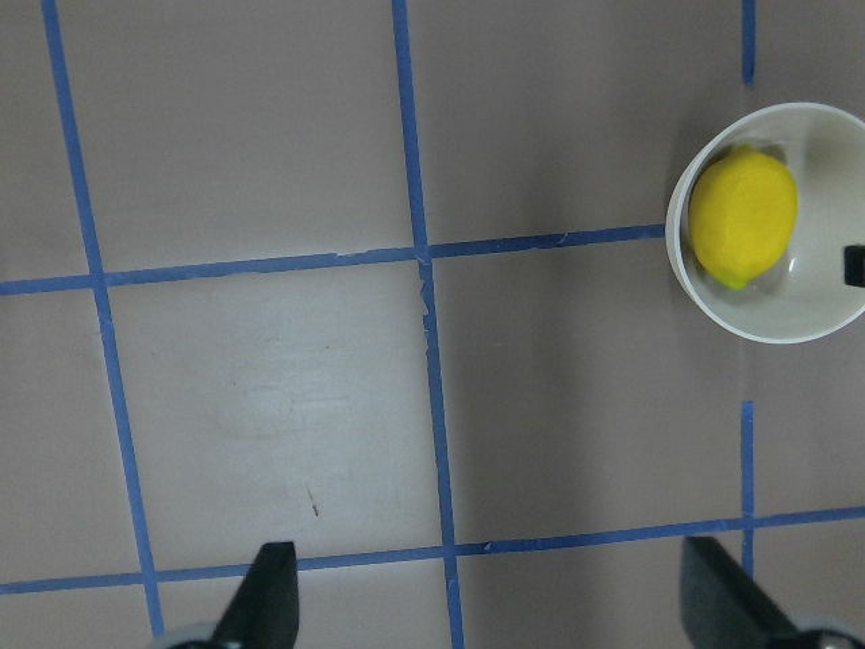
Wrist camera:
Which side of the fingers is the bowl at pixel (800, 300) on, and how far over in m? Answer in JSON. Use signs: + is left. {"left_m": -0.245}
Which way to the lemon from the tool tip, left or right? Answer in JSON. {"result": "right"}
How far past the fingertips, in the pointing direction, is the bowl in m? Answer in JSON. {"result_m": 0.294}
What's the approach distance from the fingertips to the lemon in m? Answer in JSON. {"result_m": 0.260}
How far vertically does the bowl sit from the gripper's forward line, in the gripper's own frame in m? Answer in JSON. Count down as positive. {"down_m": -0.043}
